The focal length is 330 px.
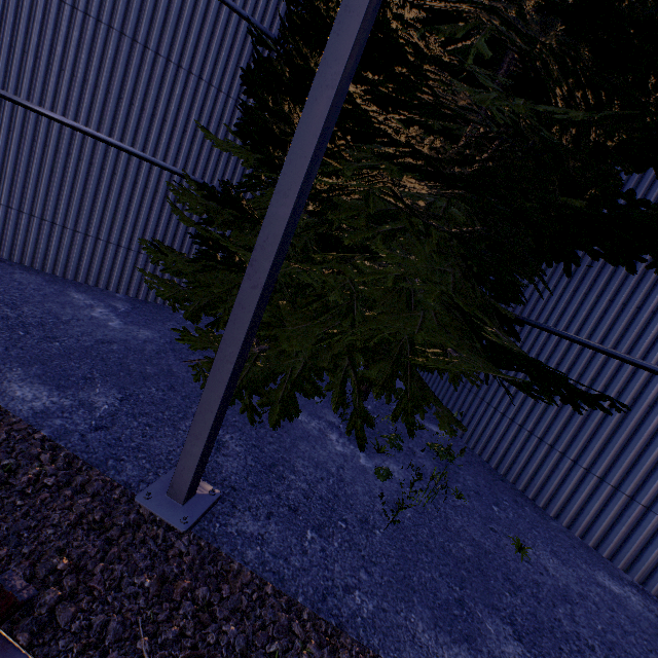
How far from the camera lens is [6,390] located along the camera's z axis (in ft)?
10.9

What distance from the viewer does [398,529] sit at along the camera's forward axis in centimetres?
368

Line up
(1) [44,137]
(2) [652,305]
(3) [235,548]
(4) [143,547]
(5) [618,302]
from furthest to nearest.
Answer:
1. (1) [44,137]
2. (5) [618,302]
3. (2) [652,305]
4. (3) [235,548]
5. (4) [143,547]

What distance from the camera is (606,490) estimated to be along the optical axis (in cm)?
499

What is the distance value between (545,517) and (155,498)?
5782 millimetres

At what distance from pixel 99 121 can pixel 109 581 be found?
7.22 meters

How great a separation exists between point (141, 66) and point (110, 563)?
7.56 metres

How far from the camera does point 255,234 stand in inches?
230

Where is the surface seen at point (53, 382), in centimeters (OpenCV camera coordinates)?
(-307, 60, 368)

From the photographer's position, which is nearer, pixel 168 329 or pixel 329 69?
pixel 329 69

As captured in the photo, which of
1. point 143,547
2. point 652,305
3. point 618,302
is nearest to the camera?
point 143,547

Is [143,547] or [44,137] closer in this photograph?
[143,547]

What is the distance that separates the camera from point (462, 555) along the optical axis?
3701mm

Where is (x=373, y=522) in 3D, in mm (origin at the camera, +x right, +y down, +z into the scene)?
(493, 2138, 3629)

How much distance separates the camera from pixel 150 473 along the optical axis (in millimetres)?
3064

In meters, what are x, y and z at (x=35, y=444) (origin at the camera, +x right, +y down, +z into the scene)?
(-2.49, 0.98, 2.79)

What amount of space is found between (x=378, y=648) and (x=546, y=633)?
1.95 m

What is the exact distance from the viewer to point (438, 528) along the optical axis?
156 inches

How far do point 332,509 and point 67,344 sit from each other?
13.4ft

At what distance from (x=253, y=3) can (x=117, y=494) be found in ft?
27.0

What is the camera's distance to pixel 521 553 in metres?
4.07

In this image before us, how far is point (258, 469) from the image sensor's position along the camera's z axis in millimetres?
3691

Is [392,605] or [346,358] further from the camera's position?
[346,358]
